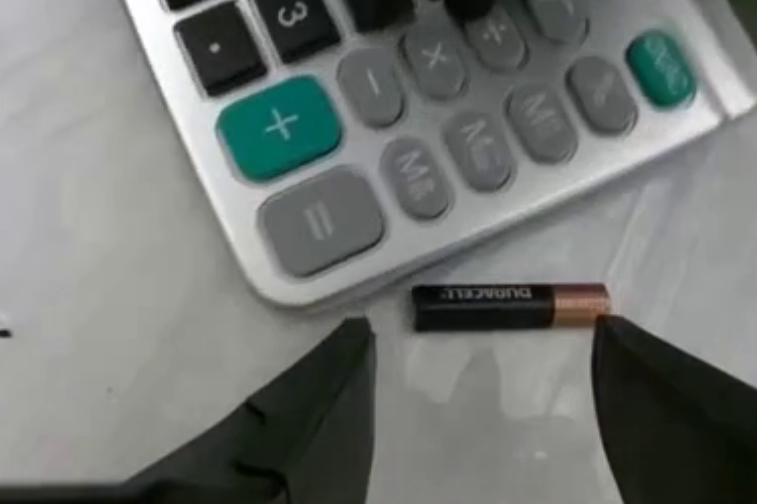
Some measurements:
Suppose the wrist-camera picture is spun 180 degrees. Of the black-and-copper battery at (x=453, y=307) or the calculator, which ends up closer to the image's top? the black-and-copper battery
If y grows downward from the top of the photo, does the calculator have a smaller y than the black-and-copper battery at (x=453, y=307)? yes
